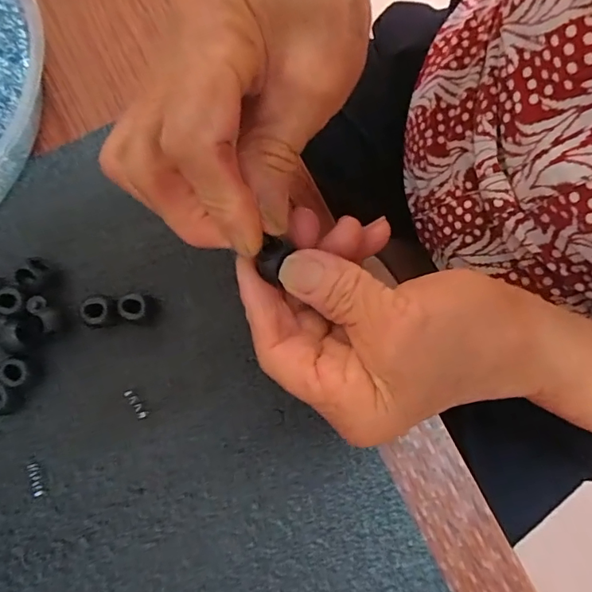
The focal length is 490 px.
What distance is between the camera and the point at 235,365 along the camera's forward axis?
0.835 feet

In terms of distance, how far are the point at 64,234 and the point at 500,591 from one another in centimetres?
29.3

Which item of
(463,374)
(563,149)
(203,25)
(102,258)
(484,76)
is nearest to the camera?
(203,25)

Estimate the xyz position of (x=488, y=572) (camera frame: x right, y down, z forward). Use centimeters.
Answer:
(9.9, 14.1, 24.5)

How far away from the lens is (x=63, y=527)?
24.3 cm

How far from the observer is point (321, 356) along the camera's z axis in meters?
0.18

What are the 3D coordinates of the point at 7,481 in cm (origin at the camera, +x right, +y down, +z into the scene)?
(-14.5, 9.3, 24.7)

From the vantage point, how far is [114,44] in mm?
297

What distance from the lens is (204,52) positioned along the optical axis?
0.477 ft

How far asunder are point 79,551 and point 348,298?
0.614 feet

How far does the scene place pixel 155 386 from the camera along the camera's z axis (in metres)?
0.25

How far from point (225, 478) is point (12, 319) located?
0.13 meters

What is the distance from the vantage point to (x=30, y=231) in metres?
0.27

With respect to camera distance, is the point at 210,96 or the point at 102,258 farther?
the point at 102,258

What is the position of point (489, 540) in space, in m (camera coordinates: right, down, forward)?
(0.100, 0.126, 0.246)

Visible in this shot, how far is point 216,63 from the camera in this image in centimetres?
14.6

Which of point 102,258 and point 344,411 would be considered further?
point 102,258

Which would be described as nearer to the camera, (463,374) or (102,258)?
(463,374)

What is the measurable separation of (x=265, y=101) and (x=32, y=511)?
225 mm

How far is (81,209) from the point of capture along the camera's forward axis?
26.8cm

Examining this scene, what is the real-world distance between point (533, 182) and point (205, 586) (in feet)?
0.86

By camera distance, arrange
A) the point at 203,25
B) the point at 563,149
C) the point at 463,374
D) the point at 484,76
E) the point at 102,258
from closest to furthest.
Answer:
the point at 203,25
the point at 463,374
the point at 563,149
the point at 102,258
the point at 484,76

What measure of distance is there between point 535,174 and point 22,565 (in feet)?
1.07
